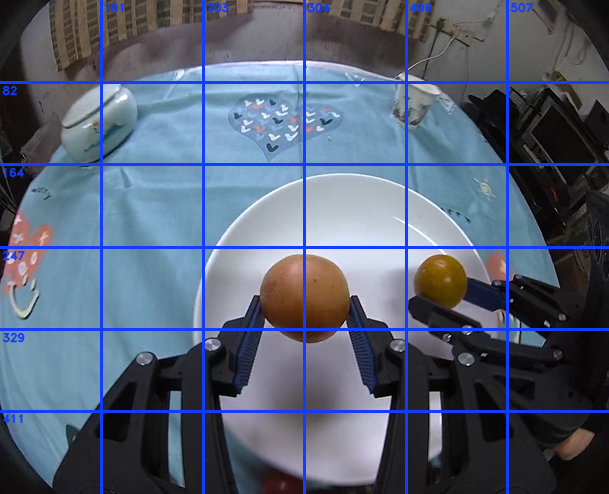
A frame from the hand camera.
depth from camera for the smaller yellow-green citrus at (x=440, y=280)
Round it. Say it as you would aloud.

thirteen centimetres

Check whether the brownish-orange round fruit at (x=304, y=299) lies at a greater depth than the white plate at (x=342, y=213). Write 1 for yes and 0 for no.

0

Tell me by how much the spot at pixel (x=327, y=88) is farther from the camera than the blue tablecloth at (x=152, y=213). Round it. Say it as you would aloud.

fifteen centimetres

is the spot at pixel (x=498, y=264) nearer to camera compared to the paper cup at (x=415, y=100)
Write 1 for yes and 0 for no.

1

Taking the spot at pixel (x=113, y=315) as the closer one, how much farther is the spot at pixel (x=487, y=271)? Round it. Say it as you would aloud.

seven centimetres

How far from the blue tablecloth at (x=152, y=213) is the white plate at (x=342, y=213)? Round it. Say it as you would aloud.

nineteen centimetres

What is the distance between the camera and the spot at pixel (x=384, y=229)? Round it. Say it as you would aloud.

twenty-one centimetres

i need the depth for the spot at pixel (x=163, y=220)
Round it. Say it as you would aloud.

twenty centimetres

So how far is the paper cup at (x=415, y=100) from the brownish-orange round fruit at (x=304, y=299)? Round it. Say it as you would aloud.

thirty-five centimetres

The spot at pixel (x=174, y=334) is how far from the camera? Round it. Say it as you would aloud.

fifteen centimetres

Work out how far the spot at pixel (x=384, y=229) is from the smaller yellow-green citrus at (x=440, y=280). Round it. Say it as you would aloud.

nine centimetres

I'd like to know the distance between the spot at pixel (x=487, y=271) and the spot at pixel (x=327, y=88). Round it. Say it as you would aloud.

thirty-eight centimetres

